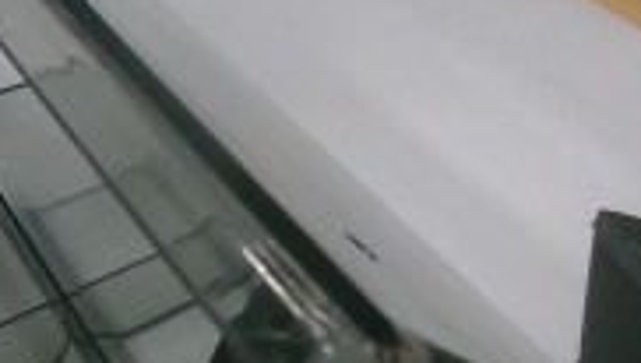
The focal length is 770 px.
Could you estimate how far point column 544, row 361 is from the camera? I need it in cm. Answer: I'd say 20.6 cm.
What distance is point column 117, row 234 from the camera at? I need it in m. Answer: Roughly 0.240 m from the viewpoint.
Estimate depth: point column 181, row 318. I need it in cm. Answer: Estimated at 21.7 cm.
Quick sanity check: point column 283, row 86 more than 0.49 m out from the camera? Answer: No.
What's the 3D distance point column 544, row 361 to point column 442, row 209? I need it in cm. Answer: roughly 6.6 cm
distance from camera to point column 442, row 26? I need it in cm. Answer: That's 34.1 cm.
